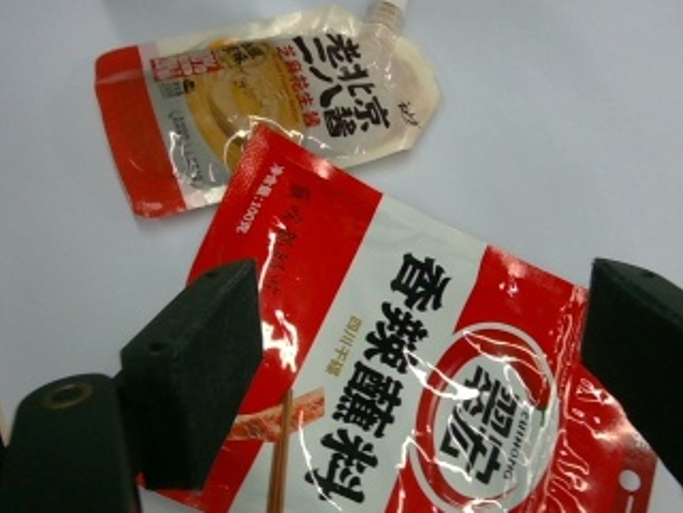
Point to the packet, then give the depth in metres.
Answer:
(434, 375), 0.204 metres

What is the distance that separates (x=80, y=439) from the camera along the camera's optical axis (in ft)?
0.190

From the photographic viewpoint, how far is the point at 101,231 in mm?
214

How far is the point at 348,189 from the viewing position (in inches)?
8.69

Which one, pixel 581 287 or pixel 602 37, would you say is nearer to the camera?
pixel 581 287

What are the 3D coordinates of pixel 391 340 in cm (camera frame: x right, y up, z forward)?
(2.3, -3.7, 20.4)

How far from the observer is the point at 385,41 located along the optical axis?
24.8 centimetres

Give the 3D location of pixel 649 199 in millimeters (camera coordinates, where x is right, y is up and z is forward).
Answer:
(175, 32, 247)

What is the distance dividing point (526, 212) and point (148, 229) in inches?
7.28

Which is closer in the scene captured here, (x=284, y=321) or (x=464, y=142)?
(x=284, y=321)

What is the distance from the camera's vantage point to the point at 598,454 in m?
0.193

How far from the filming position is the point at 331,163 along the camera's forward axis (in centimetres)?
22.6

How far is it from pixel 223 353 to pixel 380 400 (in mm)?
128

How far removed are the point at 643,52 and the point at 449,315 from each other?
224 millimetres

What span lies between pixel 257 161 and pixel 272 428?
0.117m

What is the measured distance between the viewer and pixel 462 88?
256 millimetres

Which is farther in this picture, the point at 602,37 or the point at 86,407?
the point at 602,37

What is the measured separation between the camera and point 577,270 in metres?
0.230
